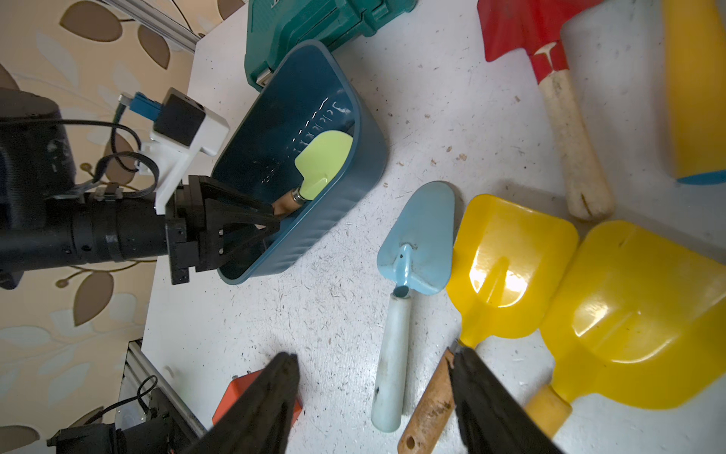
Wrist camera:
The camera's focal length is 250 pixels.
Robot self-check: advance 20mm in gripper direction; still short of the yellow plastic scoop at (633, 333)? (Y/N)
Y
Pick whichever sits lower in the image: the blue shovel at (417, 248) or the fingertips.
the fingertips
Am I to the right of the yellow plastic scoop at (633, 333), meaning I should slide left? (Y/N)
N
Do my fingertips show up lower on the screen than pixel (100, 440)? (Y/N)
N
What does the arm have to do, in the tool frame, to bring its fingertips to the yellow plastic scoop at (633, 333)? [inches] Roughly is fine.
right 6; down 1; forward 1
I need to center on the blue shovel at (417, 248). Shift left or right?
right
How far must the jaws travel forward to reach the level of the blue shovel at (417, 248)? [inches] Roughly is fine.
4
